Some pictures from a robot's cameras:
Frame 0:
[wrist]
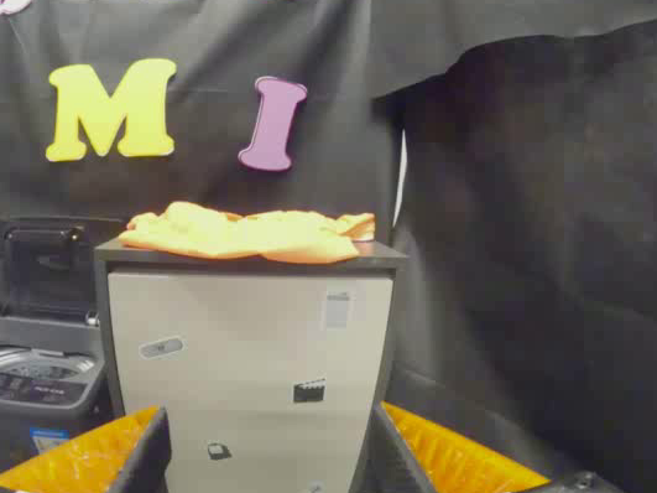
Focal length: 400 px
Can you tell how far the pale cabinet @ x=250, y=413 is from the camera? around 502 millimetres
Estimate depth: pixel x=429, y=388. around 941 millimetres
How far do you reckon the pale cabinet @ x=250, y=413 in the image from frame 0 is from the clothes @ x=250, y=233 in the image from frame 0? around 285 millimetres
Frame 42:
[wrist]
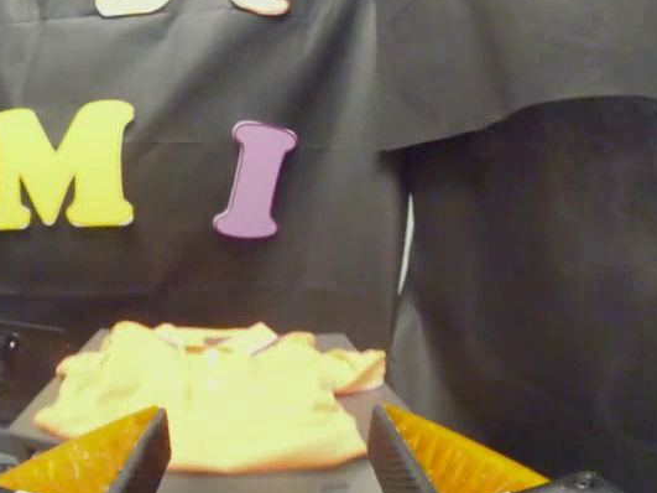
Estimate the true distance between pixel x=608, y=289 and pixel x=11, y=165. around 1115 millimetres
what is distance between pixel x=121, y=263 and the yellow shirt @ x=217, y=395 around 594 millimetres
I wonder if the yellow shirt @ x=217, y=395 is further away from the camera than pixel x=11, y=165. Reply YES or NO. NO
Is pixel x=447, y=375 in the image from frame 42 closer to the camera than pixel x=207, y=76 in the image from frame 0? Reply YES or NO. YES
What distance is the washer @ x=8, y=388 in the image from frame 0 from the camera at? around 403 millimetres
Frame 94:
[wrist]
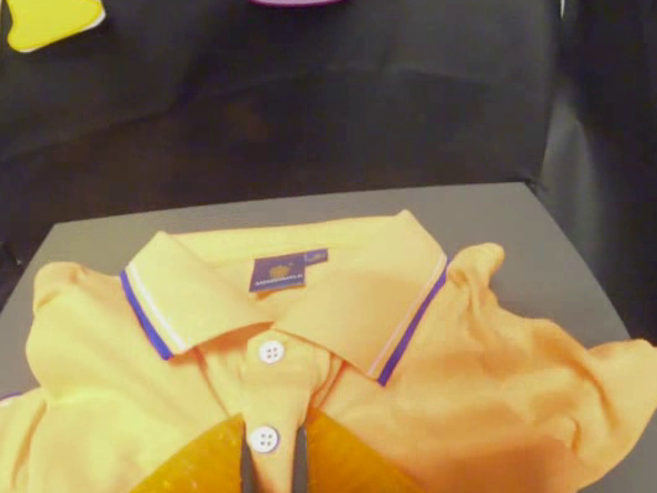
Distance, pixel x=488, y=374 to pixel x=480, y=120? around 508 millimetres
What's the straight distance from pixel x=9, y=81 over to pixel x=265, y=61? around 389 millimetres
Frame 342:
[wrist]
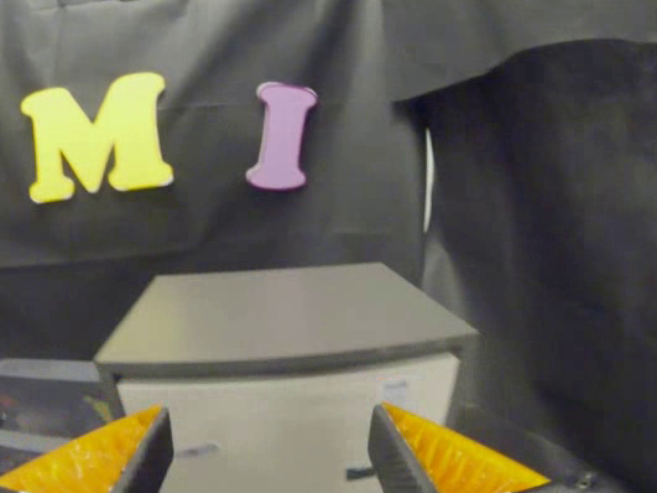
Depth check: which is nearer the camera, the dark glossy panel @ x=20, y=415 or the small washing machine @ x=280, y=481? the small washing machine
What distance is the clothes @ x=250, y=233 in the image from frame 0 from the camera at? around 503 millimetres
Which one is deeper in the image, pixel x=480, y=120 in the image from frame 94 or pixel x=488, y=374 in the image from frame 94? pixel x=480, y=120 in the image from frame 94
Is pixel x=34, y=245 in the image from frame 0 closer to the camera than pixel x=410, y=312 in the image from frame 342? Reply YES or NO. NO
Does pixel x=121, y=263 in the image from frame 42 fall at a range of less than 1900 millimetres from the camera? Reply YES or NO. YES
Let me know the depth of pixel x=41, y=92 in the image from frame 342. around 686 millimetres
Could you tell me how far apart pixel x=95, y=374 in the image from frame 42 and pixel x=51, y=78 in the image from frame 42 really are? around 763 millimetres
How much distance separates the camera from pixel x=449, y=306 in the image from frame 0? around 885 millimetres
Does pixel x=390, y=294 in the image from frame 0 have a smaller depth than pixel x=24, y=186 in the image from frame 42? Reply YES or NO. YES
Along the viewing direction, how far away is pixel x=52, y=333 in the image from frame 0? around 620 millimetres
